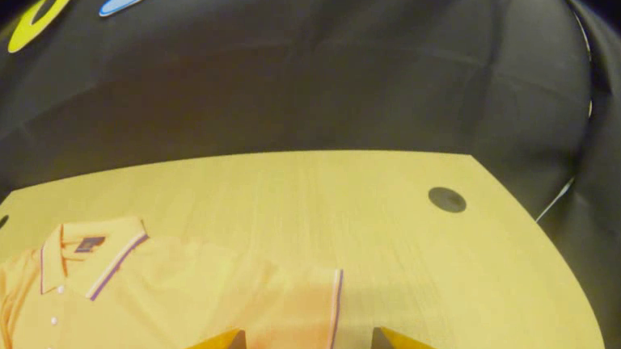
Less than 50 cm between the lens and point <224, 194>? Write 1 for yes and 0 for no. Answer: 1
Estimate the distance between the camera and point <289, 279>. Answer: 19.6 cm.
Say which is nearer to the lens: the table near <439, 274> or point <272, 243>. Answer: The table near <439, 274>.
